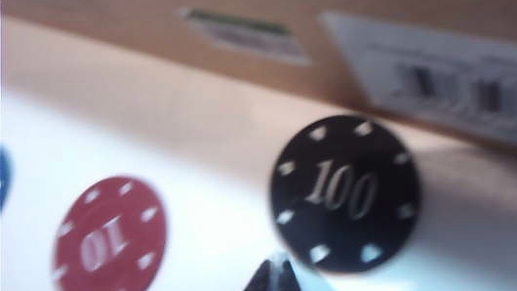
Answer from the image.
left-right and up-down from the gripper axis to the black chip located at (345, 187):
1.5 centimeters right and 0.5 centimeters up
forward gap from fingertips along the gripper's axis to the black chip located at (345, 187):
1.8 centimeters
